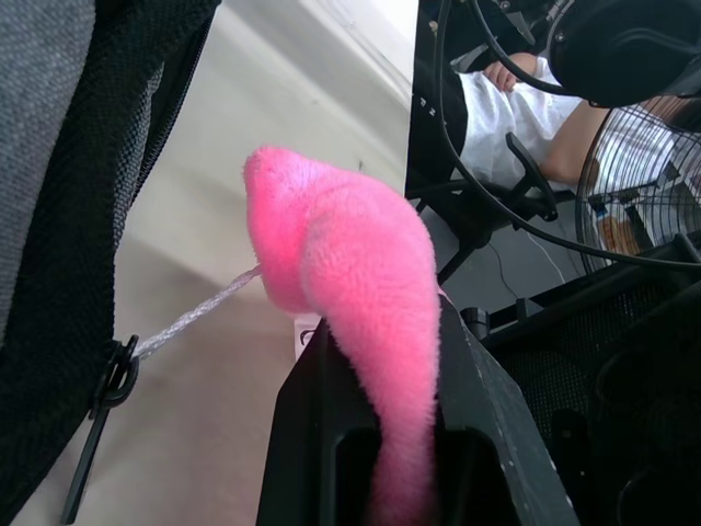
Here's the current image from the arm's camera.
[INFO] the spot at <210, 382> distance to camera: 12.2 centimetres
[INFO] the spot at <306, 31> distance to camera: 26.6 centimetres
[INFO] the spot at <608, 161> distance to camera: 102.3 centimetres
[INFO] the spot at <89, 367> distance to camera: 8.8 centimetres
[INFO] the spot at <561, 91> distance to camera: 25.9 centimetres
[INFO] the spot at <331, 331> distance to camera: 6.7 centimetres
